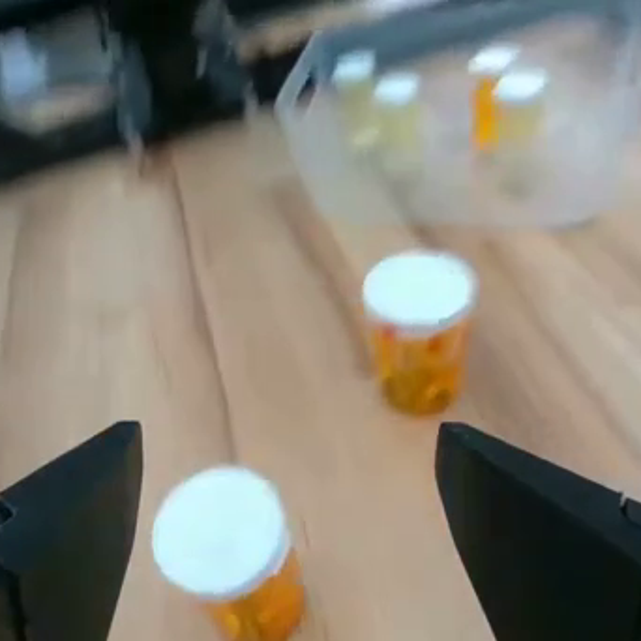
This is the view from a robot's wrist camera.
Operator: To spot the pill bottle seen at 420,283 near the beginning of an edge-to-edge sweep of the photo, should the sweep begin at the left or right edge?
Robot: Right.
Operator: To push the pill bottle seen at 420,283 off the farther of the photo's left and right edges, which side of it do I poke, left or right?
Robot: Right.
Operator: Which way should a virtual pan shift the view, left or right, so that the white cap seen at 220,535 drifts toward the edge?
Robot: Right.
